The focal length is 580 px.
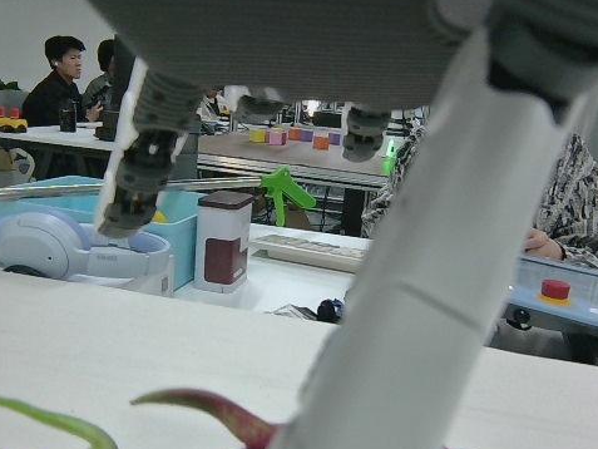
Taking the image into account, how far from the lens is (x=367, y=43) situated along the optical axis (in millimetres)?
91

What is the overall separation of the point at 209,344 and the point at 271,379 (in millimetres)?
77

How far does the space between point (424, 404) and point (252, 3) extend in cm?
6.0

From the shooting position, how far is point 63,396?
0.409 meters

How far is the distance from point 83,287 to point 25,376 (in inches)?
7.25

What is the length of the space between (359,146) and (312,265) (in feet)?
2.590

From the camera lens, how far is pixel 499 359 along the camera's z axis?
53.8 centimetres

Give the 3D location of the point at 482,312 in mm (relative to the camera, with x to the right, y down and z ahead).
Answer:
(21, 10, 66)

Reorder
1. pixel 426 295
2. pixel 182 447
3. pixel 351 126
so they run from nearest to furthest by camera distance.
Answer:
pixel 426 295 < pixel 351 126 < pixel 182 447

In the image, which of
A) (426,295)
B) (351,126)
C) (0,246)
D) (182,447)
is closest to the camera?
(426,295)

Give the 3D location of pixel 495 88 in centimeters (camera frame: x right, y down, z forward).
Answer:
(2.3, -1.6, 6.8)

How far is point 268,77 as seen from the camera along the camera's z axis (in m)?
0.099

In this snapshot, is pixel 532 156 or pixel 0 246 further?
pixel 0 246

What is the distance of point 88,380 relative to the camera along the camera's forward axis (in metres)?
0.432

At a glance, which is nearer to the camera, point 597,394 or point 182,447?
point 182,447

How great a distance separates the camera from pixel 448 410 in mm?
66

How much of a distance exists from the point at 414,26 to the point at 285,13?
1.9 cm

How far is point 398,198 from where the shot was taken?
0.237 feet

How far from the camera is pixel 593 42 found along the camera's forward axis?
2.56 inches

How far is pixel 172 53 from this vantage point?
95mm

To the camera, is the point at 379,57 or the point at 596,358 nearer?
the point at 379,57

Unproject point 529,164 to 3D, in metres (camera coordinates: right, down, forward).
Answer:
(0.027, -0.007, 0.067)
